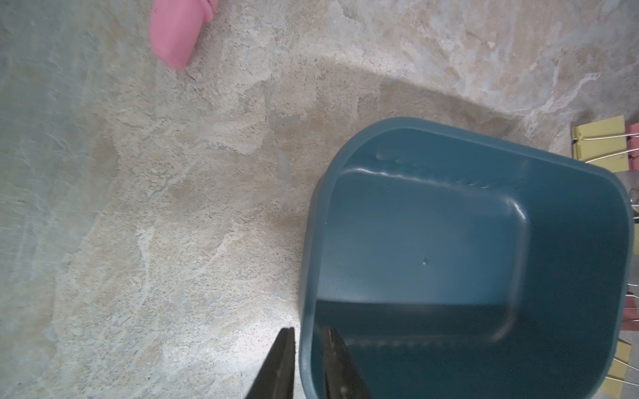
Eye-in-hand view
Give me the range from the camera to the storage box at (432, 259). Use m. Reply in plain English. Measured from the camera, the storage box at (432, 259) is 0.189 m away.
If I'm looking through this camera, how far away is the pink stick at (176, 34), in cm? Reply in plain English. From the lens, the pink stick at (176, 34) is about 12.3 cm away.
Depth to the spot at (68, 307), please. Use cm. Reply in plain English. Measured from the camera, the spot at (68, 307) is 13.4 cm away.
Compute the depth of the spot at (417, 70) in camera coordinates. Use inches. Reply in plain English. The z-distance from the camera to the spot at (417, 70) is 7.1 in.
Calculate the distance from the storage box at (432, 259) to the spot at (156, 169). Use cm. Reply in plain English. The Euclidean distance from the storage box at (432, 259) to the spot at (156, 169) measures 21.5 cm.
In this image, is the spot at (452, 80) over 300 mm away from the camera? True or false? false
